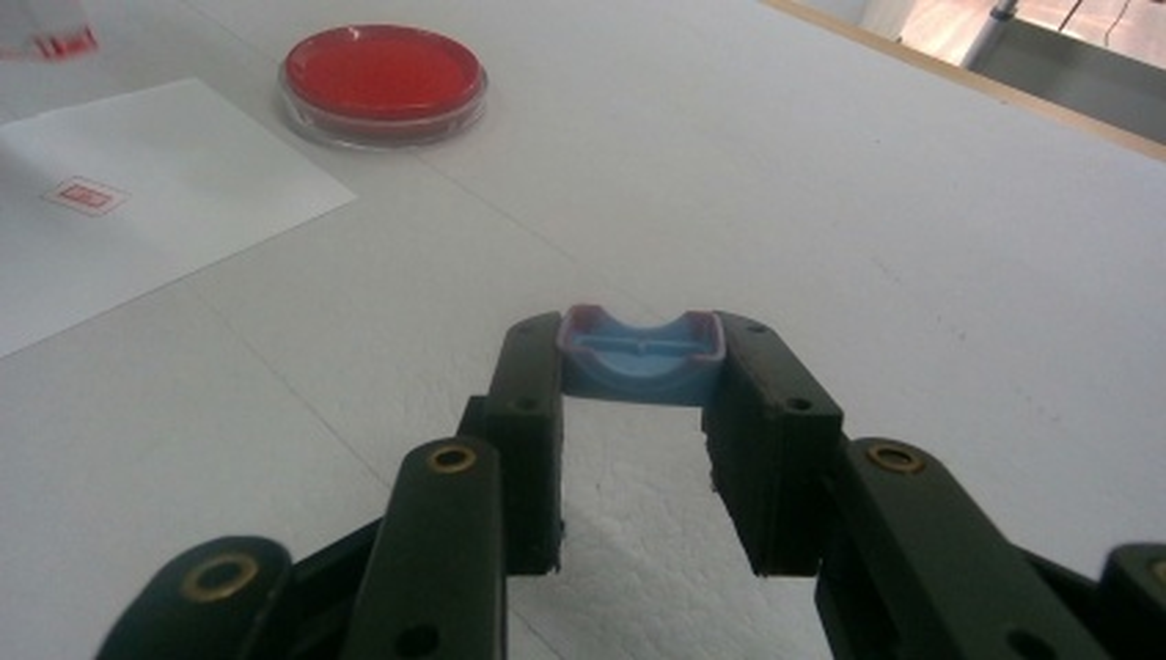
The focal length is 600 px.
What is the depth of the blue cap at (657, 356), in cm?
8.6
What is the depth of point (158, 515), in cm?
12.4
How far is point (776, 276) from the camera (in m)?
0.207
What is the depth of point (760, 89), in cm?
30.6
